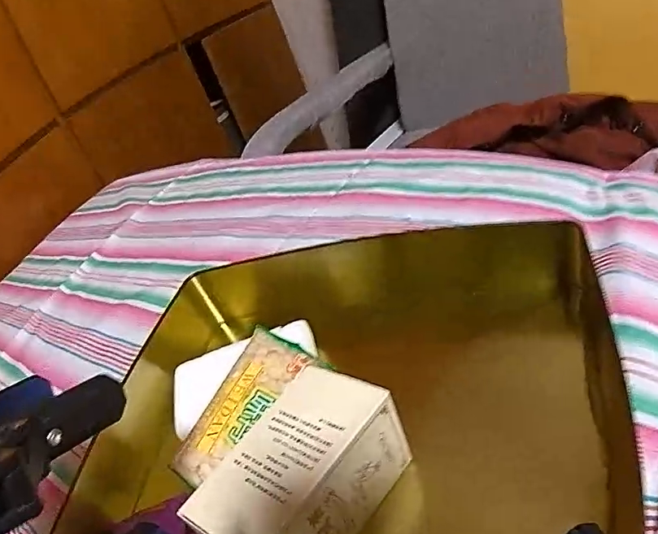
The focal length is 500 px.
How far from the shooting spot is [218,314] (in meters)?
0.383

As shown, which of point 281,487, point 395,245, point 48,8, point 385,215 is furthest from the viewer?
point 48,8

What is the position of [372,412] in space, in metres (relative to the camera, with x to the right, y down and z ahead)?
(0.018, 0.062, 0.206)

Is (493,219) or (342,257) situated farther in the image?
(493,219)

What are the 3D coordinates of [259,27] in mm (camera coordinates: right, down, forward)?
(-213, -727, 1368)

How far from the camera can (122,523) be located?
0.237 m

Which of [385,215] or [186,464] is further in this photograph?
[385,215]

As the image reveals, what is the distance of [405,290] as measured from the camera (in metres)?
0.330

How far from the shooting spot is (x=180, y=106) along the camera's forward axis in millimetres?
1195

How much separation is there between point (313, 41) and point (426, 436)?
1.448 metres

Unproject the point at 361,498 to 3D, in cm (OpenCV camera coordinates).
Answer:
(1.4, 10.5, 21.0)

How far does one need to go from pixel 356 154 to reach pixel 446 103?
536 mm

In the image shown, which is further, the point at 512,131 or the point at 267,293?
the point at 512,131

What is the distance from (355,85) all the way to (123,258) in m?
0.580

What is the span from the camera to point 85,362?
43.5 cm

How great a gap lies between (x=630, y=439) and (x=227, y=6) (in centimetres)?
143.2

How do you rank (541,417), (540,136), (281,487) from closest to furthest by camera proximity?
(281,487) < (541,417) < (540,136)

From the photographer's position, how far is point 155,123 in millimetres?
1135

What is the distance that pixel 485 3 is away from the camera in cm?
84.4

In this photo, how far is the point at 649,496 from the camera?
176 mm

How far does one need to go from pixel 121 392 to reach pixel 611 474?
0.701 ft

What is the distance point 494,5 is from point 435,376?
0.840m

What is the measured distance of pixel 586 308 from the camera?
10.11 inches
